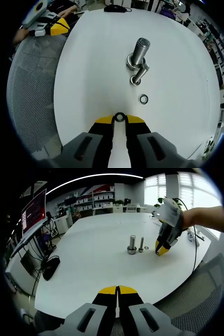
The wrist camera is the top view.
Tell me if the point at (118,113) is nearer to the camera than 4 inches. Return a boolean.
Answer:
false
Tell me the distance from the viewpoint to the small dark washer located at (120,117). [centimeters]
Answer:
about 12.4 centimeters
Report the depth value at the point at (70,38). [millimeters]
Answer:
about 182 millimeters
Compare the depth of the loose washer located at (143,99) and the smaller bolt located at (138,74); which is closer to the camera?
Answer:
the smaller bolt
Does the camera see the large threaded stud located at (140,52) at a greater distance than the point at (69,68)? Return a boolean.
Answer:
false
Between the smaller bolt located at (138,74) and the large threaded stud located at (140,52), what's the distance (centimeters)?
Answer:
about 3.4 centimeters
